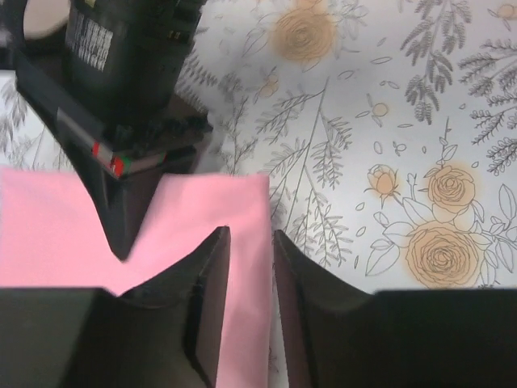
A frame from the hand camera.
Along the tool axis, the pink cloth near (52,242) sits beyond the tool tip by 0.029 metres.
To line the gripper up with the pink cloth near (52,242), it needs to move 0.134 metres to the left.
